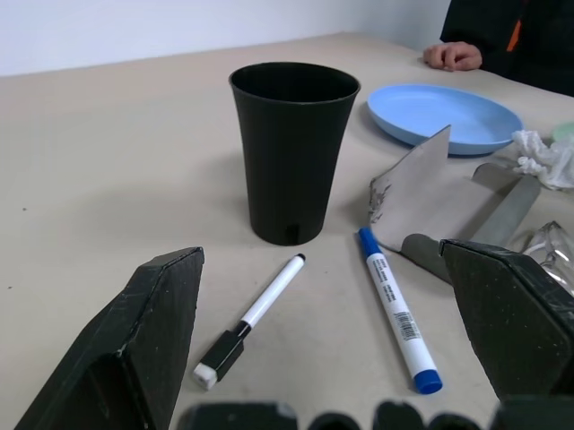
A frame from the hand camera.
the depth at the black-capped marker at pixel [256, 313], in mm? Roughly 217 millimetres.
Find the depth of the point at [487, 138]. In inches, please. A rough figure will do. Approximately 17 inches.
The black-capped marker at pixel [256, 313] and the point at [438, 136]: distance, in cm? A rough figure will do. roughly 24 centimetres
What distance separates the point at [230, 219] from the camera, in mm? 291 millimetres, roughly.
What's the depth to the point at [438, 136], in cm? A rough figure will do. It's about 33 centimetres away.
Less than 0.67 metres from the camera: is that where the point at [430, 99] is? yes
